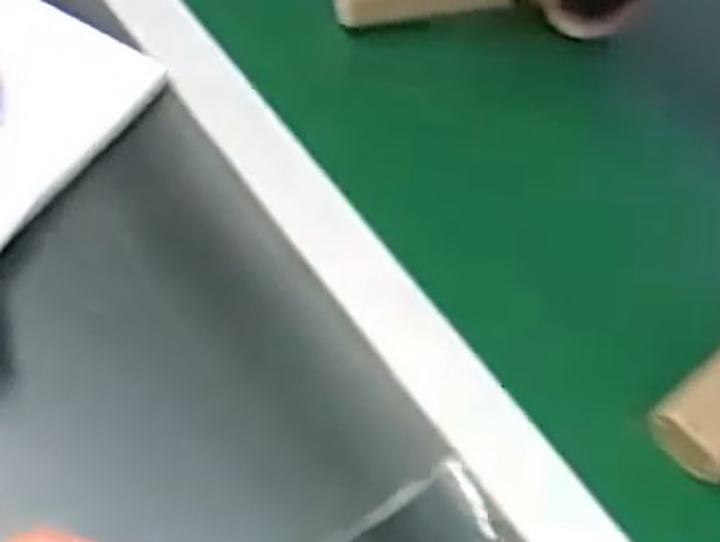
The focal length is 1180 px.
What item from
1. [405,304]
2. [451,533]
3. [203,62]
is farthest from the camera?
[203,62]

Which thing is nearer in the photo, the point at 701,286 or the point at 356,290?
the point at 356,290

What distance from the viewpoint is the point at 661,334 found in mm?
661

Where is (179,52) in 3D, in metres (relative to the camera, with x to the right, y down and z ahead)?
(-0.088, -0.106, 0.569)

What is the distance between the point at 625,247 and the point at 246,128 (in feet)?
0.744

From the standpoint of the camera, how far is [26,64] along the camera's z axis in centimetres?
58.2

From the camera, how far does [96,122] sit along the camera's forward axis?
0.572 meters

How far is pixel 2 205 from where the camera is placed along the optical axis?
0.566 meters

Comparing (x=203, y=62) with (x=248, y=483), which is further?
(x=203, y=62)

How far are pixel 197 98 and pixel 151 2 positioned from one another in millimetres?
63

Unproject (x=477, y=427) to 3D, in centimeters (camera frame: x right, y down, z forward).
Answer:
(4.6, 6.2, 47.3)

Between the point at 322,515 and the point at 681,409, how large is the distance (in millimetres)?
145

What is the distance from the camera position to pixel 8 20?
1.919 feet

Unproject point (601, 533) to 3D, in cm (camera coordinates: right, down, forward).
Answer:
(9.0, 9.7, 44.9)

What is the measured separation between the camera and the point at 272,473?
0.478m

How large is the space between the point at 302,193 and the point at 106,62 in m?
0.126

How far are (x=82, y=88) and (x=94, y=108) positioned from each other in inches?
0.48

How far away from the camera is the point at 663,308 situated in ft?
2.146

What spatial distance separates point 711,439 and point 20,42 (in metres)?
0.374

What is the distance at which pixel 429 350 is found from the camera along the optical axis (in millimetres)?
496

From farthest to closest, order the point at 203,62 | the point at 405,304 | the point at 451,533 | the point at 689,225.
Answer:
the point at 689,225 > the point at 203,62 > the point at 405,304 > the point at 451,533

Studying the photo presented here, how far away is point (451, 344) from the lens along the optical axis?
497 mm

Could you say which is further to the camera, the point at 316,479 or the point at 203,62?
the point at 203,62
